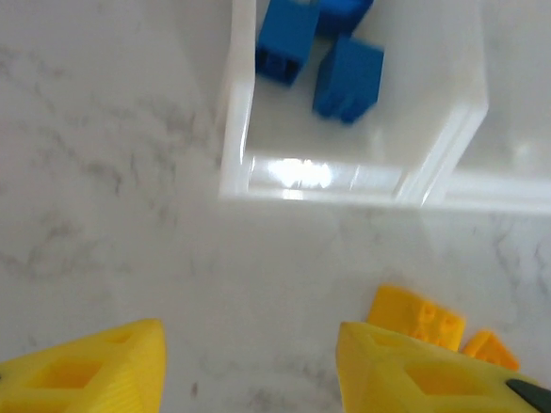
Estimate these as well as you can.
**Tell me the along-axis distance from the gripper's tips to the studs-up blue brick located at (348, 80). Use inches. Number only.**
6.8

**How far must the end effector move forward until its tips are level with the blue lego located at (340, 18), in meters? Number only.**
0.207

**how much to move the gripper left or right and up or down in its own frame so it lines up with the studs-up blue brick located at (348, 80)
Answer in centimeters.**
right: 5.7, up: 3.9

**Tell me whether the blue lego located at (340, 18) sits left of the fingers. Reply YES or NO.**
NO

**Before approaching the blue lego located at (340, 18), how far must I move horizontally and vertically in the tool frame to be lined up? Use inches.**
right: 2.2, up: 2.8

